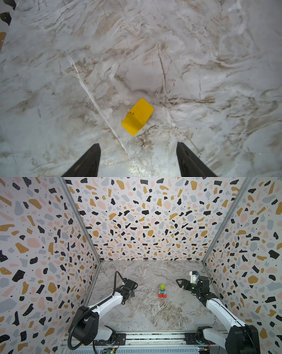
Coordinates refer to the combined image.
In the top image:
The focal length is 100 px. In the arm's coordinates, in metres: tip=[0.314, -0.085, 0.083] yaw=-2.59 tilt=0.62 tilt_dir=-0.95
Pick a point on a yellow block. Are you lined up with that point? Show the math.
Yellow block: pixel (137, 116)
Spot straight below the gripper: (140, 132)
Offset right in the image ≈ -0.003 m
Offset up in the image ≈ 0.027 m
Image right, in the arm's axes = (cos(yaw), sin(yaw)) = (cos(-2.59), sin(-2.59)) = (-0.852, -0.524)
Image up, in the arm's axes = (-sin(yaw), cos(yaw)) = (0.524, -0.852)
Move = offset right × image right + offset up × image up = -0.003 × (-0.852, -0.524) + 0.027 × (0.524, -0.852) = (0.017, -0.021) m
New position = tip + move = (0.314, -0.085) + (0.017, -0.021) = (0.331, -0.106) m
Distance to move = √(0.017² + (-0.021)²) = 0.027 m
Lined up (within 0.02 m)? 0.027 ≥ 0.02, so no
